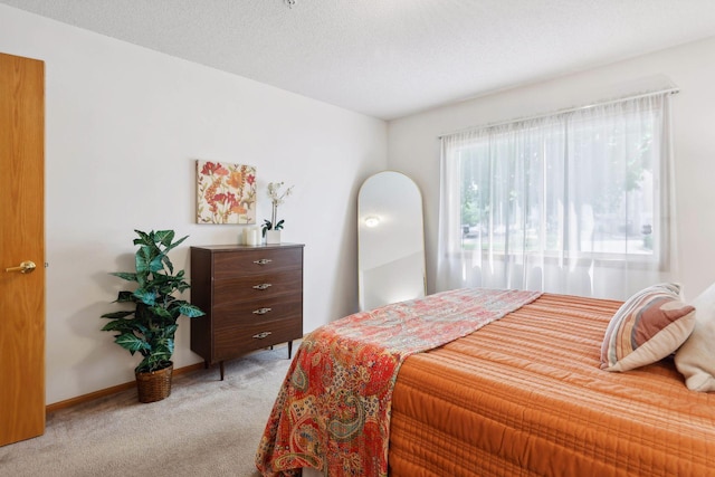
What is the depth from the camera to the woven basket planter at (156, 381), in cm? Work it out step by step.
Edges: (171, 364), (139, 402)
Physical span across the view ≈ 34.0 cm
Span in the image = √((171 - 139)² + (402 - 364)²) = 50 px
Focal length ≈ 360 px
Distance from the camera = focal length · physical span / span in the image = 360 · 34.0 / 50 = 244.8 cm
